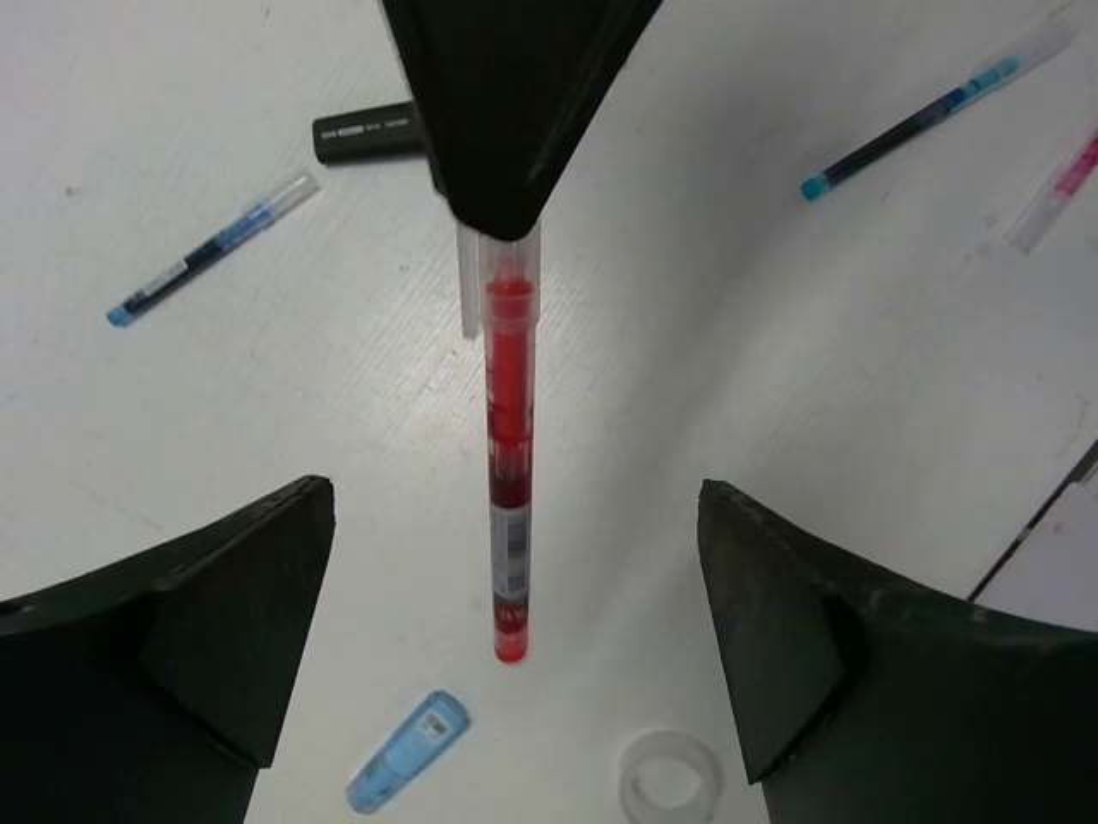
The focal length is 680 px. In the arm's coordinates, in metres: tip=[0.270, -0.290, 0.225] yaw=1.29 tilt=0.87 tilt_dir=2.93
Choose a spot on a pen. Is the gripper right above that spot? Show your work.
Pen: pixel (283, 198)
Going straight down, the gripper lands at: (512, 494)
Gap right in the picture: about -0.154 m
Gap up in the picture: about 0.136 m
Picture right, in the arm's axes = (cos(yaw), sin(yaw)) = (cos(1.29), sin(1.29)) = (0.277, 0.961)
Picture up, in the arm's axes = (-sin(yaw), cos(yaw)) = (-0.961, 0.277)
Move = gap right * picture right + gap up * picture up = -0.154 * (0.277, 0.961) + 0.136 * (-0.961, 0.277) = (-0.173, -0.110) m
Target = tip + move = (0.270, -0.290) + (-0.173, -0.110) = (0.097, -0.400) m
Distance to move = sqrt((-0.173)^2 + (-0.110)^2) = 0.205 m
Lined up (within 0.02 m)? 0.205 >= 0.02, so no
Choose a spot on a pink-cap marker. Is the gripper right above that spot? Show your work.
Pink-cap marker: pixel (1057, 193)
Going straight down, the gripper lands at: (512, 494)
Gap right in the picture: about 0.244 m
Gap up in the picture: about 0.125 m
Picture right, in the arm's axes = (cos(yaw), sin(yaw)) = (cos(1.29), sin(1.29)) = (0.277, 0.961)
Picture up, in the arm's axes = (-sin(yaw), cos(yaw)) = (-0.961, 0.277)
Move = gap right * picture right + gap up * picture up = 0.244 * (0.277, 0.961) + 0.125 * (-0.961, 0.277) = (-0.053, 0.269) m
Target = tip + move = (0.270, -0.290) + (-0.053, 0.269) = (0.217, -0.021) m
Distance to move = sqrt((-0.053)^2 + 0.269^2) = 0.274 m
Lined up (within 0.02 m)? 0.274 >= 0.02, so no
